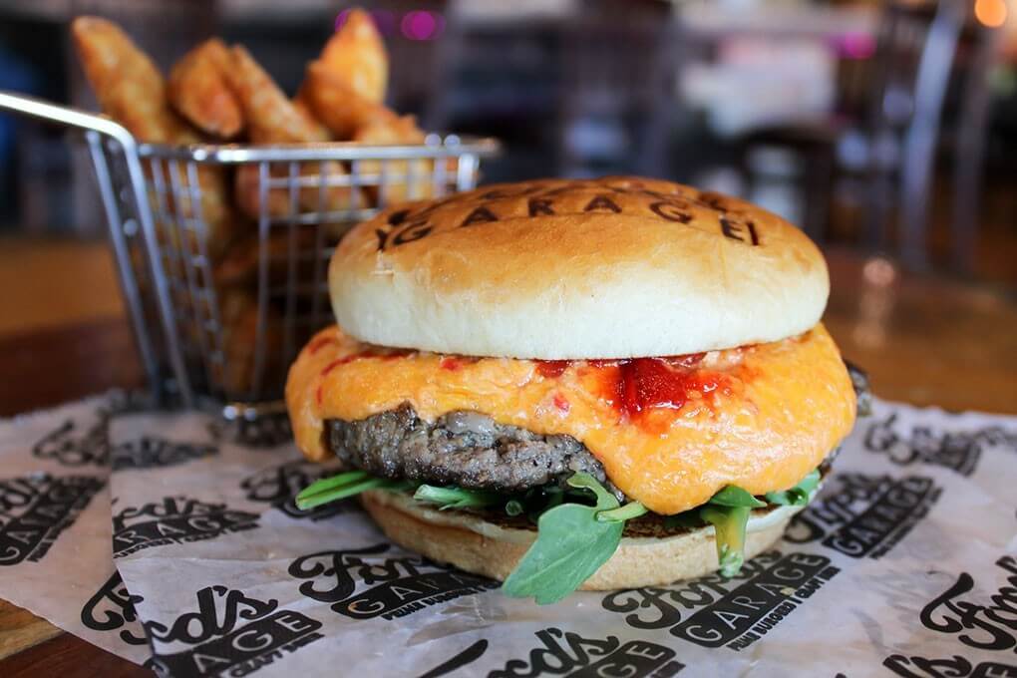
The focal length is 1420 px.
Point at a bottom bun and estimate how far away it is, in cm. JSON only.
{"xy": [513, 541], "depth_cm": 31.6}
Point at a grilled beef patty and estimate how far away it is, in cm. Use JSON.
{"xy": [472, 450], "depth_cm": 31.3}
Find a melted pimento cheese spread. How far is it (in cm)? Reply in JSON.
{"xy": [607, 406], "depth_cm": 31.2}
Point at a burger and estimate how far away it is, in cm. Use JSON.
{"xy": [574, 380], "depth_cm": 31.4}
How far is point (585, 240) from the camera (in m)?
0.32
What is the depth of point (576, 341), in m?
0.31
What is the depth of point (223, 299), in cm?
42.8
